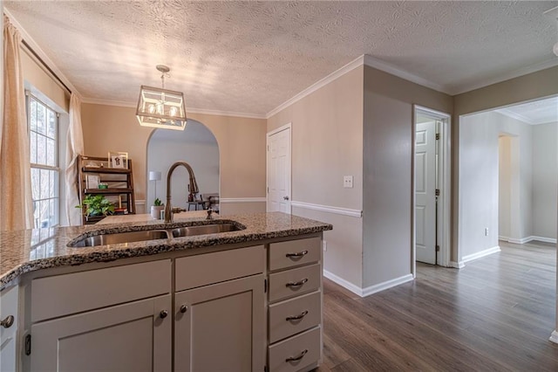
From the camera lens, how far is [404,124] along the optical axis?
2.83 m

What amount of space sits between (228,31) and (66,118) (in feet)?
9.27

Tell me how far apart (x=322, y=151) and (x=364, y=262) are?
4.75 ft

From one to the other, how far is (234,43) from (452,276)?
371cm

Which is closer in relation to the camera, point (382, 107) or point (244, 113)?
point (382, 107)

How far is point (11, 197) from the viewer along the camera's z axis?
180 centimetres

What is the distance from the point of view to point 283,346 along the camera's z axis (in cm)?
135

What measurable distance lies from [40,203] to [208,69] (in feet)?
8.25

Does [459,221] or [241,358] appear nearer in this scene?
[241,358]

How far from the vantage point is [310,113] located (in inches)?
131

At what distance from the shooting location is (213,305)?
1166 millimetres

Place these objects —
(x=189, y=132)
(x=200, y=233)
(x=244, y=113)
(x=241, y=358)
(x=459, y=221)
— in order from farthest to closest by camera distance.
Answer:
1. (x=189, y=132)
2. (x=244, y=113)
3. (x=459, y=221)
4. (x=200, y=233)
5. (x=241, y=358)

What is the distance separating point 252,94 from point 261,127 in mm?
1160

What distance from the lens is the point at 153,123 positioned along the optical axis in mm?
2496

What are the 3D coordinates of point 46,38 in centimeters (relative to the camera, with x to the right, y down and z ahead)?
(-210, -133, 213)

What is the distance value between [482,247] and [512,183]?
6.37ft

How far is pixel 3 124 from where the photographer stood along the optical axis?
1773 mm

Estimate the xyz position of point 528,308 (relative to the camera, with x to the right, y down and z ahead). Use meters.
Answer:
(2.38, 1.17, 2.24)

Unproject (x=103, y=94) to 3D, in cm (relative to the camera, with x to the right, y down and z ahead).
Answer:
(-262, -136, 351)

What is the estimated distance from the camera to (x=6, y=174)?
1.77 meters

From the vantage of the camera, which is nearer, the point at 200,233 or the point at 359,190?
the point at 200,233

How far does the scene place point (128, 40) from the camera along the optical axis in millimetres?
2146

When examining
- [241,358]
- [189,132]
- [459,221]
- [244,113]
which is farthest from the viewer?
[189,132]
